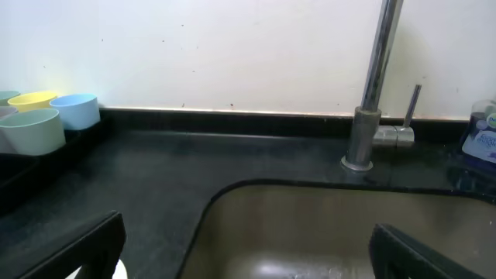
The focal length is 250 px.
By how much, and which way, is the chrome faucet seen at x=364, y=116 off to the side of the gripper in cm? right 16.4 centimetres
What's the depth to the chrome faucet seen at x=364, y=116 in cm? ~36.4 centimetres
